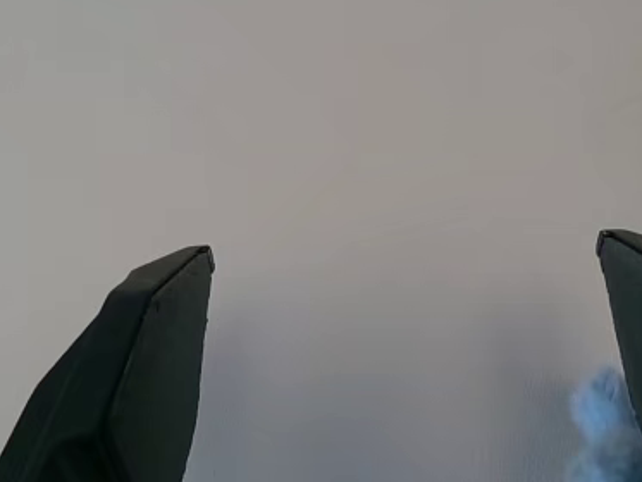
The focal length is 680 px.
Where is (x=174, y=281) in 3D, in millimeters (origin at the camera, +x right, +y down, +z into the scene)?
(-23, 6, 107)

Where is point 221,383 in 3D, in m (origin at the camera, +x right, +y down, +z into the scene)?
(-0.026, 0.038, 0.183)

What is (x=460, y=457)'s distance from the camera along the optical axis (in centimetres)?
16.8

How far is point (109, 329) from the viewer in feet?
0.304

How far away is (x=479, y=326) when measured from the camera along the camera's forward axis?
185mm

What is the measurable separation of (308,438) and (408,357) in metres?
0.034

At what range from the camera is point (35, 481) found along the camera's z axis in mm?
72

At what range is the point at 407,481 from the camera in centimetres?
16.6

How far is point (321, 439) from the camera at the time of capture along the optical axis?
0.173m

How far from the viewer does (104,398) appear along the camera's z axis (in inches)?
3.20

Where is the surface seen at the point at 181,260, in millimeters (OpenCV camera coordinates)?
(-23, 3, 115)

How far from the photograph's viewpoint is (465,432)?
0.560ft

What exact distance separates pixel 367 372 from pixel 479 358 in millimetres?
30

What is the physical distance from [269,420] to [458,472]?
1.95 inches

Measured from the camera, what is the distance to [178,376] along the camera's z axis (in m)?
0.105
